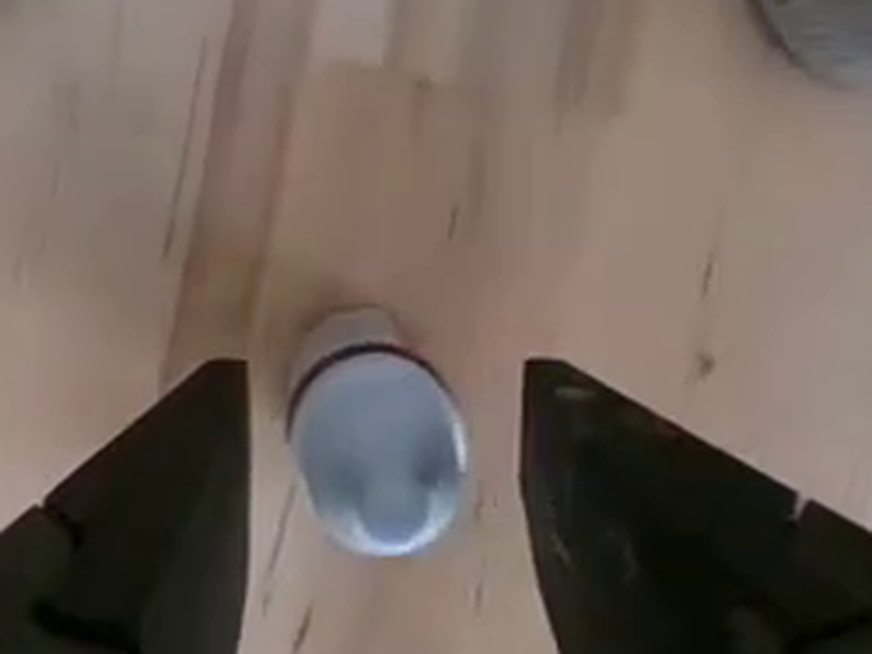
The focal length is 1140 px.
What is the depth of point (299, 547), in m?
0.146
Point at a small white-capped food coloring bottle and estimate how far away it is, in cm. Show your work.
Pixel: (372, 438)
Edge pixels: (294, 474), (451, 396)
Apparent size = √((451 - 294)² + (474 - 396)²) = 175 px
Physical size ≈ 1.7 cm
Distance = focal length × physical size / apparent size = 1140 × 1.7 / 175 = 11.1 cm
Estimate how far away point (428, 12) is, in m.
0.140
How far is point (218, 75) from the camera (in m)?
0.141
